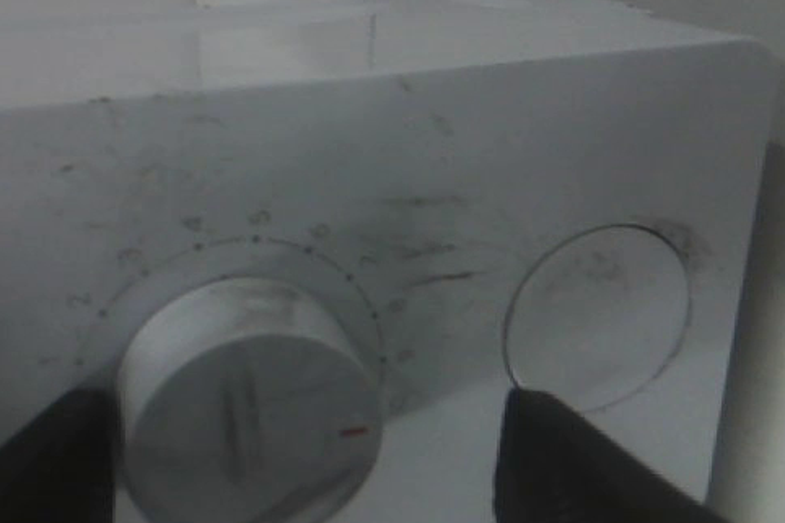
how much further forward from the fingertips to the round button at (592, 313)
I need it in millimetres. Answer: about 22 millimetres
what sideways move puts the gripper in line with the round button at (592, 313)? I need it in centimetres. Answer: right by 5.0 centimetres
